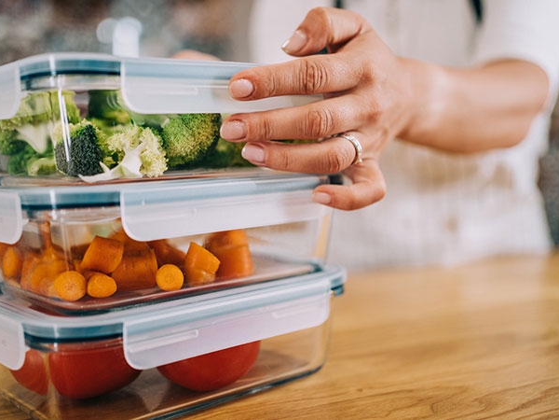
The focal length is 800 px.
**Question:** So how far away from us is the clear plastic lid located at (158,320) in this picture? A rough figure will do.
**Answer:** Somewhere near 16 inches.

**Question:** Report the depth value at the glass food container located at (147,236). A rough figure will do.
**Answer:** The glass food container located at (147,236) sits about 16 inches away.

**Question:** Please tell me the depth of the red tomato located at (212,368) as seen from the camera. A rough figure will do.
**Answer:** Roughly 17 inches.

